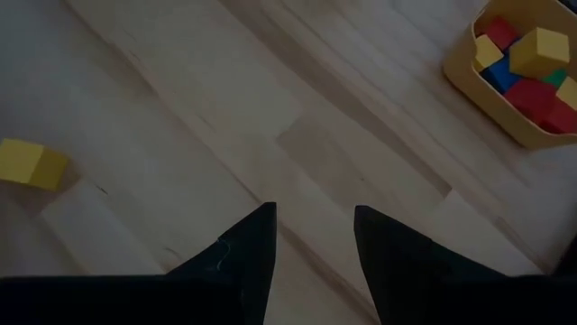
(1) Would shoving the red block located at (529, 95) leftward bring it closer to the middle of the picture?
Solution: Yes.
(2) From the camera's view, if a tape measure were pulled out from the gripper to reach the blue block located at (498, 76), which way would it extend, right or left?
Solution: Right.
